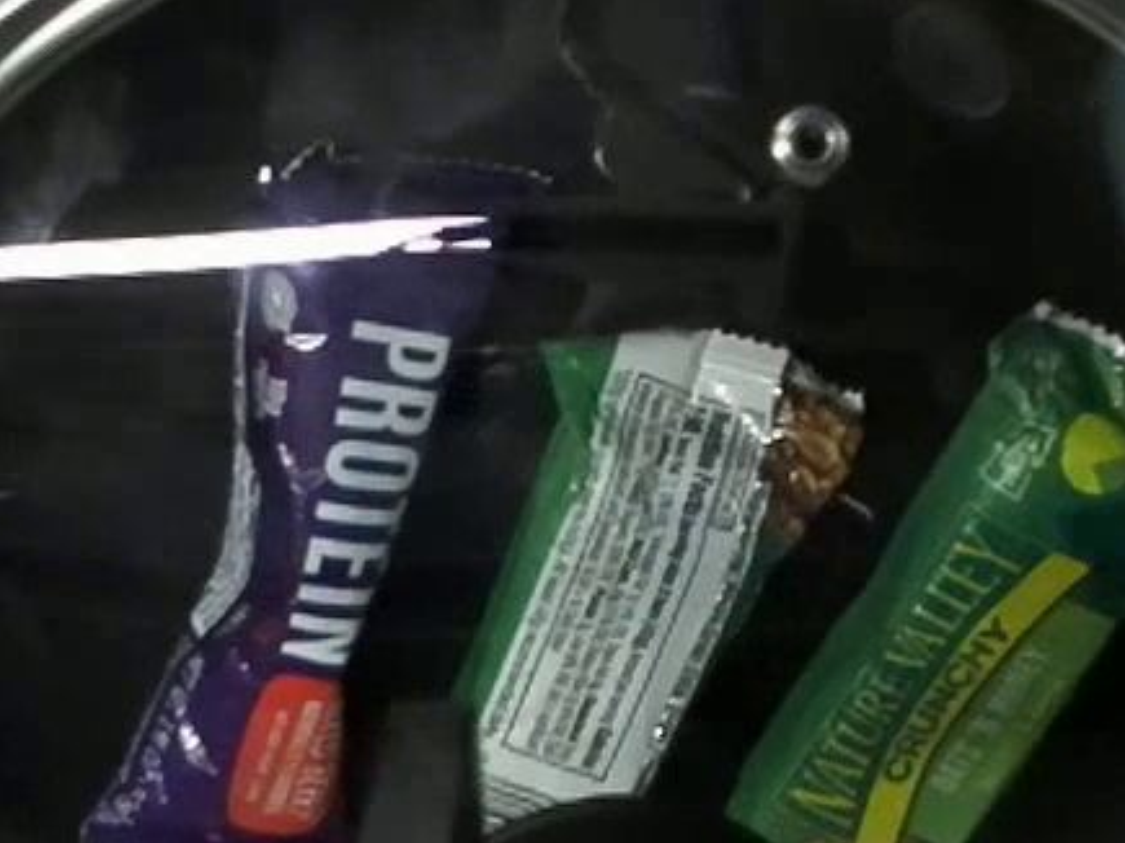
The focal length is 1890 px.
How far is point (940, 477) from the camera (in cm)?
32.5
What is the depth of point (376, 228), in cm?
29.8
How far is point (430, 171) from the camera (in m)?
0.308
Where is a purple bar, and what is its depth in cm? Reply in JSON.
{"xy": [288, 577], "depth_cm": 30.7}
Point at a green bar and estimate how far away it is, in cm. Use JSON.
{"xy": [994, 606], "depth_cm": 32.0}
